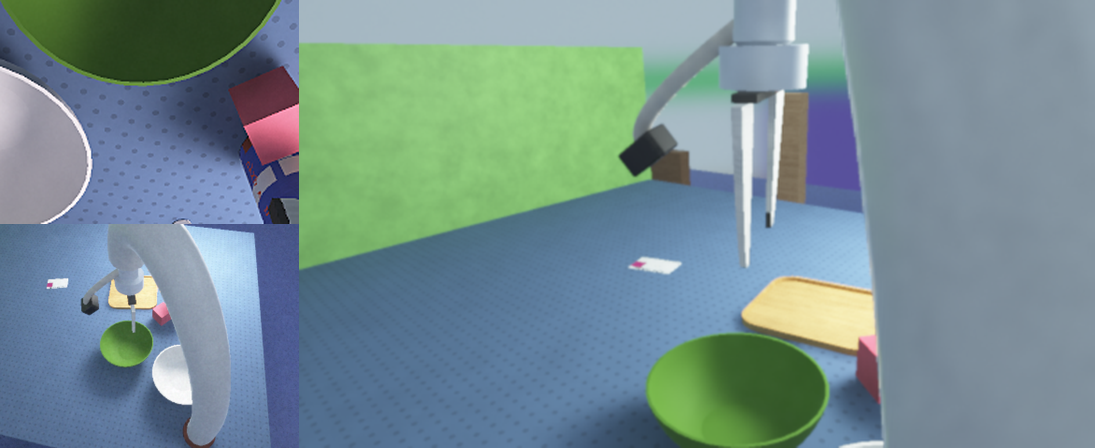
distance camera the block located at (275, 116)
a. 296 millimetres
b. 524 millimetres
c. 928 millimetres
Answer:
a
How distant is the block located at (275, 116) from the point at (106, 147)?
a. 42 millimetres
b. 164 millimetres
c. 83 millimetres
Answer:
b
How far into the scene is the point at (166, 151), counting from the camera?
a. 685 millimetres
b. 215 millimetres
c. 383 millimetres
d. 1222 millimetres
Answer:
c
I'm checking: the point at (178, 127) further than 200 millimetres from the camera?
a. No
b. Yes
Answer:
b
